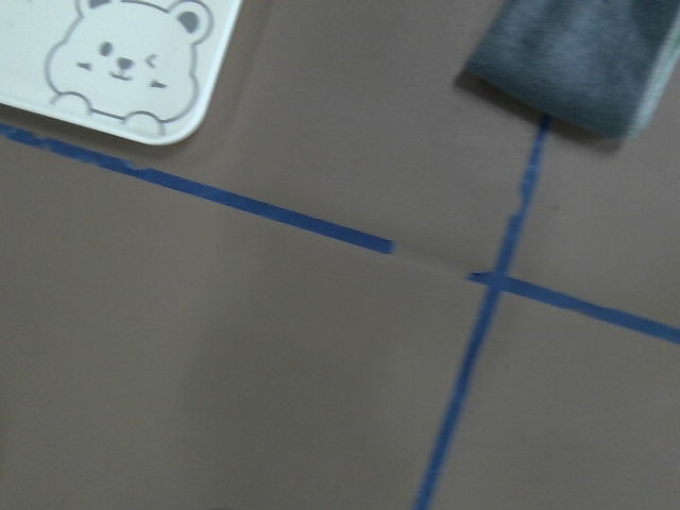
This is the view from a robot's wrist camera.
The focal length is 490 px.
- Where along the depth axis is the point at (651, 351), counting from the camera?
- About 321 millimetres.
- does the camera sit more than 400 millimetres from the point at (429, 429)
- No.
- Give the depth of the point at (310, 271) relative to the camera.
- About 341 millimetres.
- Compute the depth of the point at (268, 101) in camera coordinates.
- About 352 millimetres.
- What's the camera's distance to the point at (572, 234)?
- About 330 millimetres.
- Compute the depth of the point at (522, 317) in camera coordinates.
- About 329 millimetres.
